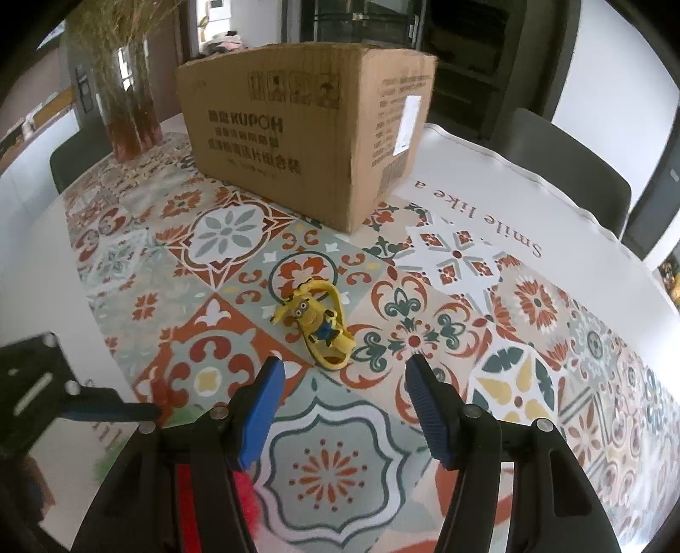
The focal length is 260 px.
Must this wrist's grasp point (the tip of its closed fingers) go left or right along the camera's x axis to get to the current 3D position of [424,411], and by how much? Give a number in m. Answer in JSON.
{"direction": "right", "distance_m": 0.030}

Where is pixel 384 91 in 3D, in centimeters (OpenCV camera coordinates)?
(2.6, -13.0, 13.1)

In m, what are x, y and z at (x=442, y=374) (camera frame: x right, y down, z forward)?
(0.063, 0.052, 0.154)

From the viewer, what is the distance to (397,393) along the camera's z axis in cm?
14.7

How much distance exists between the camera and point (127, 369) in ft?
0.45

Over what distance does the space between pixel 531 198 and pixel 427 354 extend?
32.5 centimetres

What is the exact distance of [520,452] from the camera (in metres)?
0.06

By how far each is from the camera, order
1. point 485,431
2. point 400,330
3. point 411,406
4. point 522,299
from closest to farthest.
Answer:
point 485,431 < point 411,406 < point 400,330 < point 522,299

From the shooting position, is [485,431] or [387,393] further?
[387,393]

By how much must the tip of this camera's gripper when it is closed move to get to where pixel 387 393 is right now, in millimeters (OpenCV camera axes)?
(25, 23, 17)

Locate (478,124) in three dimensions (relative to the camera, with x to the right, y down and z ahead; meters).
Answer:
(1.452, -1.815, 2.127)

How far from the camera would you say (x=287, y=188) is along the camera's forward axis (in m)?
0.21

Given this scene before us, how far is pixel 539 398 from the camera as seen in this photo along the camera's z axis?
0.466 feet

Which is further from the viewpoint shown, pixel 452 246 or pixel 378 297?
pixel 452 246

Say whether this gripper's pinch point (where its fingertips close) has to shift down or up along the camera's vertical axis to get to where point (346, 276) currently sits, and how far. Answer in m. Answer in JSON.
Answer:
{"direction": "up", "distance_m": 0.049}

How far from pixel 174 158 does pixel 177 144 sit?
0.08 metres

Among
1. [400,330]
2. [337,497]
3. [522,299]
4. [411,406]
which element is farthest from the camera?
[522,299]

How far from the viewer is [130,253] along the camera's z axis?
7.83 inches

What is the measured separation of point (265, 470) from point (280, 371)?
64 mm

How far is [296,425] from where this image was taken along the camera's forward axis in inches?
5.23

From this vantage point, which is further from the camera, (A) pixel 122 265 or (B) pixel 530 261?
(B) pixel 530 261

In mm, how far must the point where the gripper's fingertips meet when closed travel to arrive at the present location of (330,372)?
27

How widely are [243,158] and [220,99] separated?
0.213ft

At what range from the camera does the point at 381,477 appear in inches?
4.64

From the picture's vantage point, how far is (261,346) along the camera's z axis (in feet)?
0.52

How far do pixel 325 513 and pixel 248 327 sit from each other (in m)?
0.13

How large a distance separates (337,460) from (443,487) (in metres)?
0.07
